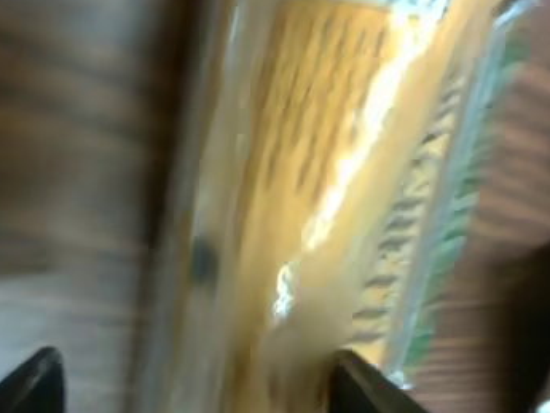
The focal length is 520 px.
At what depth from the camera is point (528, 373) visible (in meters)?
0.211

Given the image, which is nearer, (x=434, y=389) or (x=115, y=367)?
(x=115, y=367)

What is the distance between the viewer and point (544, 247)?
0.193 meters

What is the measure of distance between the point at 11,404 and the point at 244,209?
46 millimetres

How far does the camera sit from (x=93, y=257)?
0.379 feet

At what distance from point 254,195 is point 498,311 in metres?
0.136

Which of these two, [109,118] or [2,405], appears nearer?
[2,405]

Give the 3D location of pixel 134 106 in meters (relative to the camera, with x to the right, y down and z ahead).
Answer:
(-0.031, -0.022, 0.110)

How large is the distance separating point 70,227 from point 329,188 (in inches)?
2.37

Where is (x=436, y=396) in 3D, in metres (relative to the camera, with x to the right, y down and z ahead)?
(0.054, 0.065, 0.190)

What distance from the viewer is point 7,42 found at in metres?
0.094

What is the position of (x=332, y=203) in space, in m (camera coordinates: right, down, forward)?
(0.009, -0.001, 0.087)

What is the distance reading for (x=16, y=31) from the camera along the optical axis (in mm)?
94

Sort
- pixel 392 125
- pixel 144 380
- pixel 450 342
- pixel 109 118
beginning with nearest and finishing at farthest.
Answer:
1. pixel 392 125
2. pixel 109 118
3. pixel 144 380
4. pixel 450 342

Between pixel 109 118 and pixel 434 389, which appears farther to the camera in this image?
pixel 434 389

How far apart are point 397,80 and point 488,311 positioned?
129mm

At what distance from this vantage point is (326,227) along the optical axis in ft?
0.287

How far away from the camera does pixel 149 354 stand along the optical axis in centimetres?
13.0

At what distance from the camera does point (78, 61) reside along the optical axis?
102 mm

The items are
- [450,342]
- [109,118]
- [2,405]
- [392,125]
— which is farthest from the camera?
[450,342]

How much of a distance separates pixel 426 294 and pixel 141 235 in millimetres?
96

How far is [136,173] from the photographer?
115mm

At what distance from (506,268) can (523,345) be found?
0.120ft
